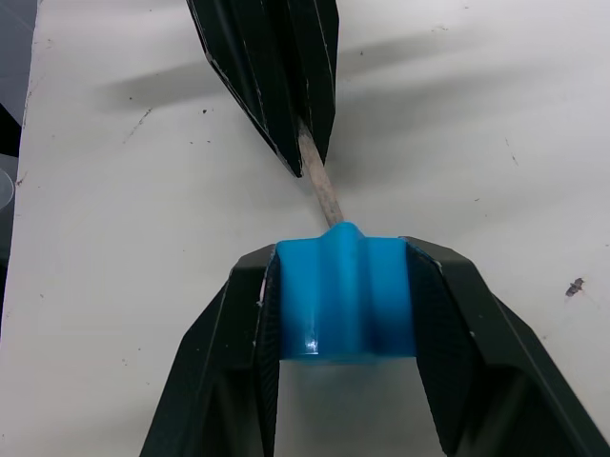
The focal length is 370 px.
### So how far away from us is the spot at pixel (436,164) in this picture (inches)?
5.0 inches

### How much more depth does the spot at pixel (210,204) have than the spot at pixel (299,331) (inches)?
1.7 inches

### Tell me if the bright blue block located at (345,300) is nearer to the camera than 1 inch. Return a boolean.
false

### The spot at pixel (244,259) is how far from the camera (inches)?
3.3 inches

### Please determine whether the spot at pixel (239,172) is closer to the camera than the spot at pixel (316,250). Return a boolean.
false

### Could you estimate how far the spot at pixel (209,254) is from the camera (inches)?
4.6 inches

